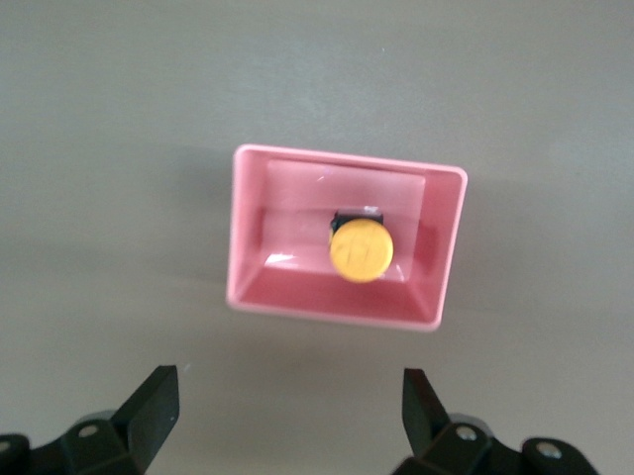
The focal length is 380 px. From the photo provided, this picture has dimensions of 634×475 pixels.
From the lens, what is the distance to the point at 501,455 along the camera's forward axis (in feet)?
0.335

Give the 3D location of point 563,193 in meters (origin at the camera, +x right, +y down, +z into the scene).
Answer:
(0.198, -0.037, 0.309)

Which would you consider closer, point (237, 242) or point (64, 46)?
point (237, 242)

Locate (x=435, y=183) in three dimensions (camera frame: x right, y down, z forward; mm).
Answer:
(87, -42, 288)

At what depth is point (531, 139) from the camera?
0.984 ft

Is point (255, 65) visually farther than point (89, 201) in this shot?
No

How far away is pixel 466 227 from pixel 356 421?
0.681ft

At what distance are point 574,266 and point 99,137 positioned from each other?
40.9 cm

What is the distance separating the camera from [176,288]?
338mm

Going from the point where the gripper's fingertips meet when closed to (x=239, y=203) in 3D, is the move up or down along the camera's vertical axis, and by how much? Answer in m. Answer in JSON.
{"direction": "up", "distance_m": 0.082}

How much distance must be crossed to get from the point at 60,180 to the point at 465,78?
337 millimetres

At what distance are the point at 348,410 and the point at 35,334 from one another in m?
0.299

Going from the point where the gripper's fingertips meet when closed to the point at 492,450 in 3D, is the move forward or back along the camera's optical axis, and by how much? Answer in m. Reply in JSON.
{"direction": "back", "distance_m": 0.063}

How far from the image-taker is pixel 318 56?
29.1 cm

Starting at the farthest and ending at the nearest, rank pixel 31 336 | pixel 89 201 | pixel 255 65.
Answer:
1. pixel 31 336
2. pixel 89 201
3. pixel 255 65

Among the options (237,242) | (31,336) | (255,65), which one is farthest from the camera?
(31,336)

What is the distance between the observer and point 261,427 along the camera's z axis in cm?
36.7

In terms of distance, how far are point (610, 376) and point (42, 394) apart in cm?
53.2

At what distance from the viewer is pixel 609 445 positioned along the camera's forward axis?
35.9 centimetres

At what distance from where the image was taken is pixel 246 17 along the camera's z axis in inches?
11.27

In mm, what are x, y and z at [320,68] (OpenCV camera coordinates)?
(1, -131, 293)

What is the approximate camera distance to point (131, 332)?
348mm

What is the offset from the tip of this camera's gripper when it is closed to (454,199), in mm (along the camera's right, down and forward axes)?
(99, -86, 88)

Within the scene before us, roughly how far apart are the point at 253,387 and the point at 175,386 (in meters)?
0.223

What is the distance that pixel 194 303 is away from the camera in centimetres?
34.0

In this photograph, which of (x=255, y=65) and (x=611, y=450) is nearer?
(x=255, y=65)

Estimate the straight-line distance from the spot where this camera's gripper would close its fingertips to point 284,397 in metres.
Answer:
0.216
